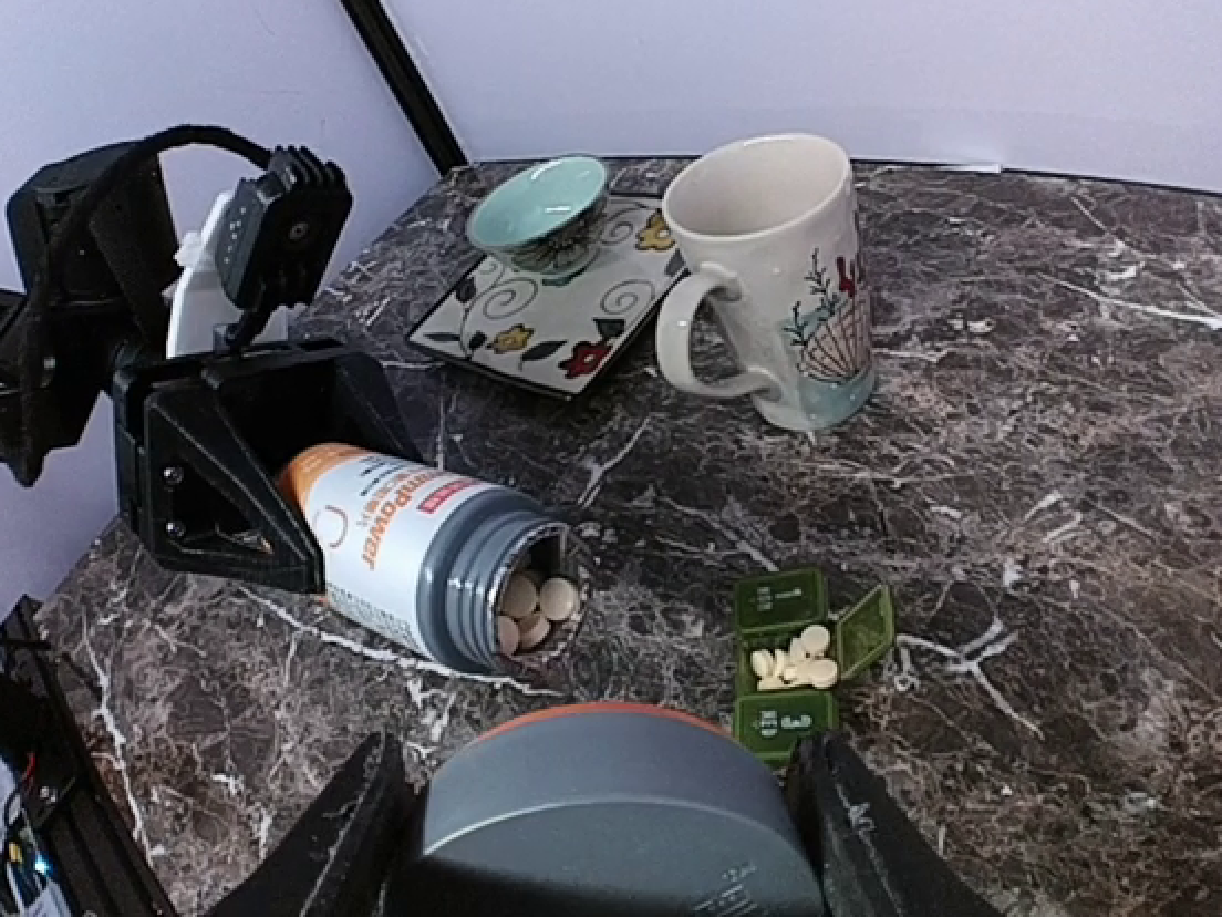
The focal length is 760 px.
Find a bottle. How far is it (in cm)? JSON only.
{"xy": [426, 545], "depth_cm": 18.5}
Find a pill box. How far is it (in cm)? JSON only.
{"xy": [775, 605], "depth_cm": 31.4}
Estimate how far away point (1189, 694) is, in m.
0.225
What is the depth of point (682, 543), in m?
0.386
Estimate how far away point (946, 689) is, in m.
0.278
